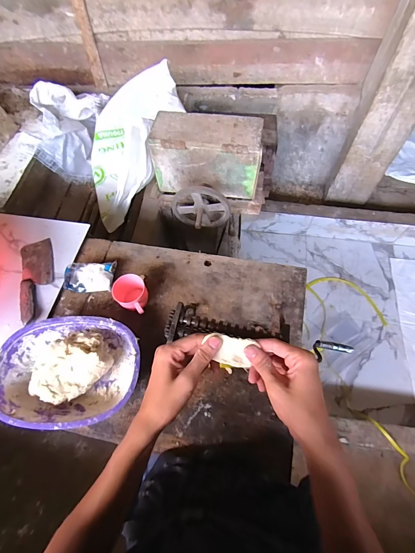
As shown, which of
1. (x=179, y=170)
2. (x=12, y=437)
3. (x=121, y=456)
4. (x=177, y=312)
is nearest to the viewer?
(x=121, y=456)

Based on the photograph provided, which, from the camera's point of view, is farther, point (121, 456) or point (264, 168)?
point (264, 168)

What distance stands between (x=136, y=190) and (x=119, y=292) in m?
0.566

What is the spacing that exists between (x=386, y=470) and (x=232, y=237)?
1.188m

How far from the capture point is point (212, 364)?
656 mm

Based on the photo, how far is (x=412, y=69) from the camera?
1.210 meters

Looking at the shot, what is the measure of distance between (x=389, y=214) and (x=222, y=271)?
1318 millimetres

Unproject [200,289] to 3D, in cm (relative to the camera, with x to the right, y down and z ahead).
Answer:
(-1.7, 3.3, 75.4)

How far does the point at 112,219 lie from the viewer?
1.181 metres

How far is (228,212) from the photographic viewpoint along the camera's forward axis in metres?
1.038

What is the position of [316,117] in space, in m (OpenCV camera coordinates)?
(0.587, -0.854, 1.607)

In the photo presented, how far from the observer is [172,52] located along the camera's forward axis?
4.762 feet

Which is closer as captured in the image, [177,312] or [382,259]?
[177,312]

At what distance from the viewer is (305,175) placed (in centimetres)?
195.9

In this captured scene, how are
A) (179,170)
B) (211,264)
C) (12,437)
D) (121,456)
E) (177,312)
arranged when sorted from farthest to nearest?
(12,437) → (179,170) → (211,264) → (177,312) → (121,456)

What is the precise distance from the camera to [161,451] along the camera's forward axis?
23.13 inches

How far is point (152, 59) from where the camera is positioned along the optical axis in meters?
1.482

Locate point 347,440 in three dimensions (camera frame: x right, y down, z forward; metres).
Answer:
(0.541, 0.632, 1.155)

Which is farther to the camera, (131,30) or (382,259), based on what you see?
(382,259)

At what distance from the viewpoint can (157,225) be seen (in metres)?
1.160

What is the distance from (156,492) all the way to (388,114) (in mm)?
1690

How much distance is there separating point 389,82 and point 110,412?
160.2cm

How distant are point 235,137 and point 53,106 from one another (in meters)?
1.069
